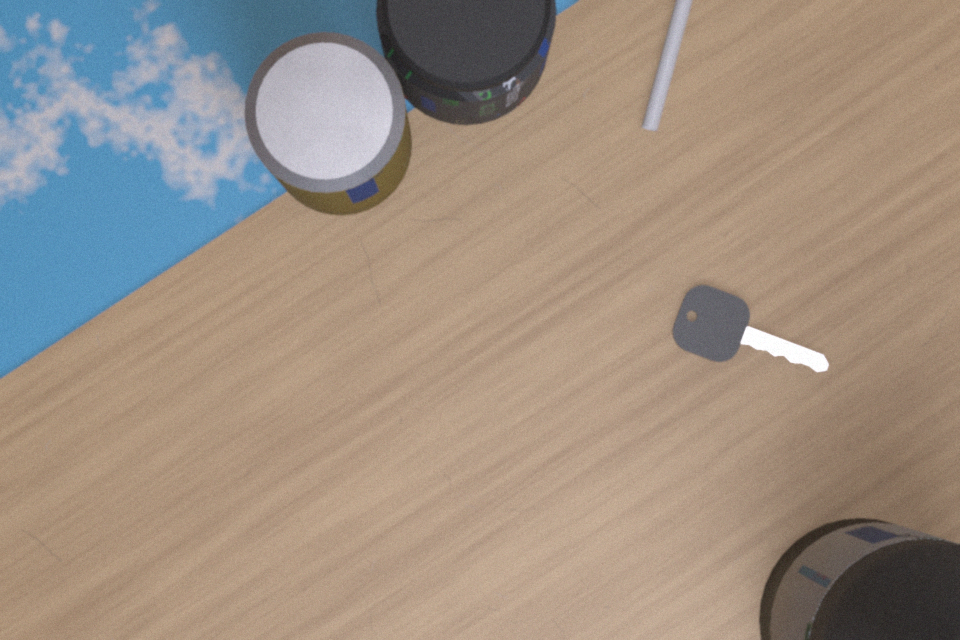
Estimate the distance between the camera and the key @ (729, 329). Measure in millimetres.
=> 1071
depth of the spot at pixel (230, 23)
Measure in millimetres.
=> 1078
What depth does the camera see the can @ (330, 122) at? Measure in millimetres.
=> 941
Is distance camera to the spot at pixel (353, 66) smaller than 2000 mm?
=> yes
